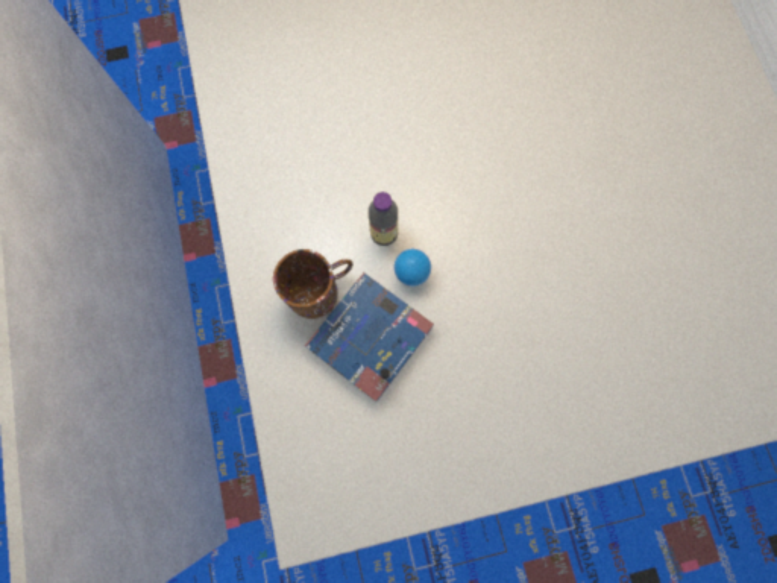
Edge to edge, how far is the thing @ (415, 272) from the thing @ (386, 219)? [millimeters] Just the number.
33
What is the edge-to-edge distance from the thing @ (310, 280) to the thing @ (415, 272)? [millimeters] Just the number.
72
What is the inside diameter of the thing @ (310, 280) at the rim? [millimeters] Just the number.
89
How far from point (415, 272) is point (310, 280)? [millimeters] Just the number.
196
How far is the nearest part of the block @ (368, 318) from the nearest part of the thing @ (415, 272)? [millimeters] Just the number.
25
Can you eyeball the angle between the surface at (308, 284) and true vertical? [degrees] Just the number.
90
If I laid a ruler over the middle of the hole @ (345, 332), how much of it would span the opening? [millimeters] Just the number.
35
